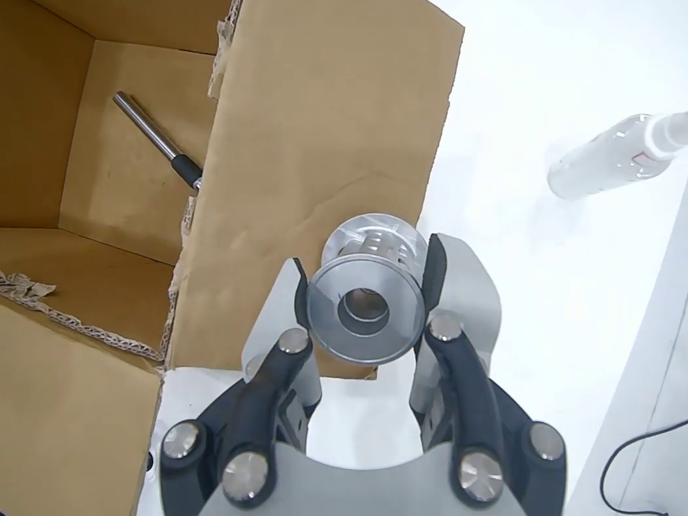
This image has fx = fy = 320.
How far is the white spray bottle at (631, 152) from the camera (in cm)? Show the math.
Actual size: about 3.7 cm
Edges: (617, 123), (646, 180)
Size in pixels = sqrt((646 - 617)^2 + (180 - 123)^2) = 64 px
Depth = focal length * actual size / size in pixels = 320 * 3.7 / 64 = 18.5 cm
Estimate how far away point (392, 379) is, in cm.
30.3
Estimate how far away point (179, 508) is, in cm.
6.1
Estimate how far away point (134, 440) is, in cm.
16.2
